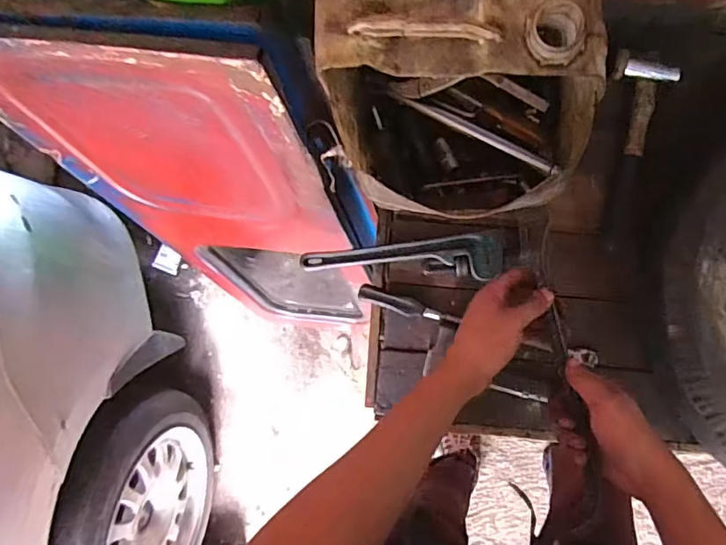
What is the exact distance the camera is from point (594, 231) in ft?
2.306

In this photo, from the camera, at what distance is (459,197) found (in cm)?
70.7

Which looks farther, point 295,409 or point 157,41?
point 295,409

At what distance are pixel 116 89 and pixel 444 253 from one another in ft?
1.406

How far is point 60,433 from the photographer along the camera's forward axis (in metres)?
1.041

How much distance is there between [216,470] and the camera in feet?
5.134

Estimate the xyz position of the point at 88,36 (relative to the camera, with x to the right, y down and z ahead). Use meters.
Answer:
(-0.245, -0.220, 0.530)

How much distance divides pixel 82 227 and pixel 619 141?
3.358ft

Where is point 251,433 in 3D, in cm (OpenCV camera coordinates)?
(-30.0, 45.7, 157.9)

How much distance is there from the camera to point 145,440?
1.245 metres

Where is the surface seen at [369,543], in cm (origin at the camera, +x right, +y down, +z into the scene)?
(0.9, 20.3, 39.9)

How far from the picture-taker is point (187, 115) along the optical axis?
603 millimetres

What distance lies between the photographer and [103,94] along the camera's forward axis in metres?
0.593

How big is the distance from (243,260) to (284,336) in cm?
52.1

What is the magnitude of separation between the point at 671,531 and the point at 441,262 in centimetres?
43.4

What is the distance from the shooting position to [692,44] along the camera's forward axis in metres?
0.652

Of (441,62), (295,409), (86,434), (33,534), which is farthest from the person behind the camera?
(295,409)

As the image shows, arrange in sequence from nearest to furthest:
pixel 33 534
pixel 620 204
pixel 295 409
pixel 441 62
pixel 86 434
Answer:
pixel 441 62
pixel 620 204
pixel 33 534
pixel 86 434
pixel 295 409

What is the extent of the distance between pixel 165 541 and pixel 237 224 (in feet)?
2.745

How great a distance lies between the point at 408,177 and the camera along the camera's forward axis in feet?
2.376

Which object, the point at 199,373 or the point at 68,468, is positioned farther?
the point at 199,373

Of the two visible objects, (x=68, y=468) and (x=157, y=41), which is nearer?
(x=157, y=41)

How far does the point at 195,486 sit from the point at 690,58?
1510mm
